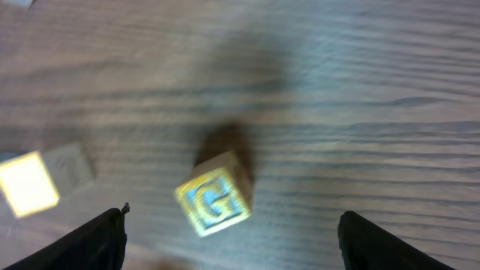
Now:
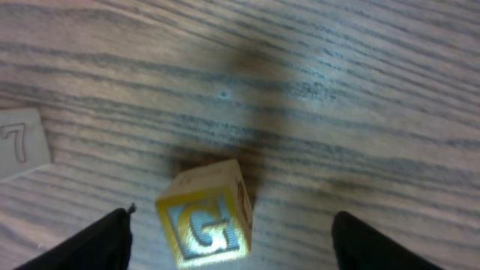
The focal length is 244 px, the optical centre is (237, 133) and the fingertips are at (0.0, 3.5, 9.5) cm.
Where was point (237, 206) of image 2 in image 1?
[235, 182]
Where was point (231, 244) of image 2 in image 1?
[235, 211]
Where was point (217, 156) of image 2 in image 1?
[218, 151]
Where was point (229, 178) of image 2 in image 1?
[226, 164]
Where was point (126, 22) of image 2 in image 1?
[130, 62]
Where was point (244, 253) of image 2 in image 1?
[247, 216]
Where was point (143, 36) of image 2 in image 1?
[143, 71]
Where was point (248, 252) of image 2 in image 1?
[250, 215]
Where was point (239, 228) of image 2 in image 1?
[239, 198]
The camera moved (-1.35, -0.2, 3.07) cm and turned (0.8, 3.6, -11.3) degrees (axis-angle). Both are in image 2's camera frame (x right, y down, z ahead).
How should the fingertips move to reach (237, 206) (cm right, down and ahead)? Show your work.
In image 1: (235, 182)
Lens distortion: small
Corrected for the turn = (235, 182) rotated by (-0.8, -3.6, 11.3) degrees = (210, 183)
Shift in x = 210 - 237 = -27 px
Pixels from centre = 210 - 237 = -27 px
Depth = (focal length * move right - pixels from centre * move ahead) / shift = (244 * (-1.35) - (-27) * 3.07) / (-27) = (-329.4 - (-82.89)) / (-27) = -246.51 / (-27) = 9.1 cm
Right of the camera = (x - centre x) * depth / focal length = (237 - 237) * 9.1 / 244 = 0.0 cm
Down from the camera = (y - centre y) * depth / focal length = (206 - 133) * 9.1 / 244 = 2.7 cm
From the fingertips = (right, down, depth) - fingertips = (0.0, 2.7, 9.1) - (0.0, 3.5, 9.5) = (0.0, -0.8, -0.4) cm
Between the fingers? yes
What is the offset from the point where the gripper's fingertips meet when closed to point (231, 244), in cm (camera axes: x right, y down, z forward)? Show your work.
In image 1: (235, 211)
Lens distortion: small
Corrected for the turn = (235, 211) rotated by (-0.8, -3.6, 11.3) degrees = (204, 212)
Shift in y = 212 - 244 = -32 px
Pixels from centre = 212 - 133 = 79 px
Depth = (focal length * move down - pixels from centre * move ahead) / shift = (244 * (-0.2) - 79 * 3.07) / (-32) = (-48.8 - 242.53) / (-32) = -291.33 / (-32) = 9.1 cm
Right of the camera = (x - centre x) * depth / focal length = (231 - 237) * 9.1 / 244 = -0.2 cm
Down from the camera = (y - centre y) * depth / focal length = (244 - 133) * 9.1 / 244 = 4.1 cm
From the fingertips = (right, down, depth) - fingertips = (-0.2, 4.1, 9.1) - (0.0, 3.5, 9.5) = (-0.2, 0.6, -0.4) cm
Between the fingers? yes
